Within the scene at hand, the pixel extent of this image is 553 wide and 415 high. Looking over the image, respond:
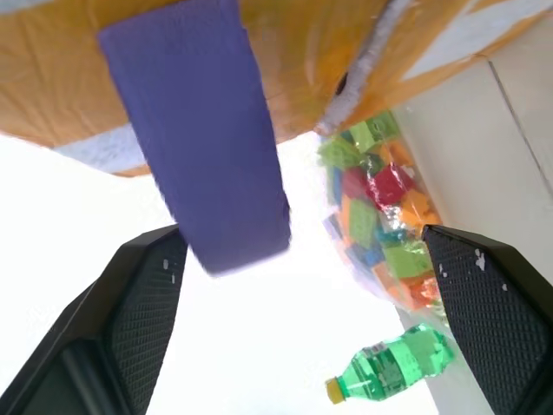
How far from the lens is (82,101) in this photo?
80mm

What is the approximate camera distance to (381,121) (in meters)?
0.322

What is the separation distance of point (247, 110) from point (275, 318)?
571mm

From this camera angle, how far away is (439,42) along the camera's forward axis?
0.388 feet

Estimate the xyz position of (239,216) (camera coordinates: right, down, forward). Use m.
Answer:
(-0.009, 0.002, 0.086)

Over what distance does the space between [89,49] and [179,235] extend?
46mm

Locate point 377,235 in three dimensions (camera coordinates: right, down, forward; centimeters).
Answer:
(10.5, 3.0, 35.8)

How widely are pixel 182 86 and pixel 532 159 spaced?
0.206 m

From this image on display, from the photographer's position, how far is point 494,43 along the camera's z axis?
15.3cm

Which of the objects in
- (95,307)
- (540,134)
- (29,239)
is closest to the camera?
(95,307)

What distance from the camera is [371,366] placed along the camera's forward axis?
412 millimetres

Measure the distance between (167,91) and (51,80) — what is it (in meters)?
0.028

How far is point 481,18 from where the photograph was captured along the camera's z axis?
11.3cm

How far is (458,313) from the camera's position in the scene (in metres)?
0.087

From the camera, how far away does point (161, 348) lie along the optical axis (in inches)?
3.05

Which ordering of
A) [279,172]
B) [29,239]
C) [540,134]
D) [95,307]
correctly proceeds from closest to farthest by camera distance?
[95,307]
[279,172]
[540,134]
[29,239]

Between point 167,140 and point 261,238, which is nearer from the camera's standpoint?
point 167,140

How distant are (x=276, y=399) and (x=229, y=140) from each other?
65.7 cm

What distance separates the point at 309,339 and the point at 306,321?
3.7 cm

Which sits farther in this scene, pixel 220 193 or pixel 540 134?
pixel 540 134

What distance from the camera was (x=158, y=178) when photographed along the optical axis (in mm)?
74

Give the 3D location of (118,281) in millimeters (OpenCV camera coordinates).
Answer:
(-31, 14, 66)
